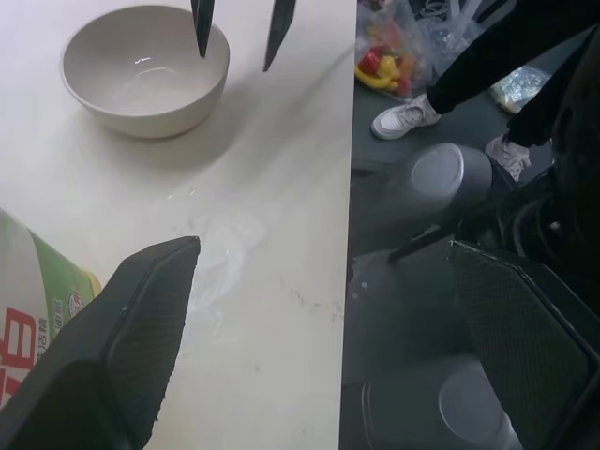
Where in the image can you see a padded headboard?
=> This photo doesn't show any padded headboard.
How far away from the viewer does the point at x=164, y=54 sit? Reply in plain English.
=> Its depth is about 34.6 centimetres.
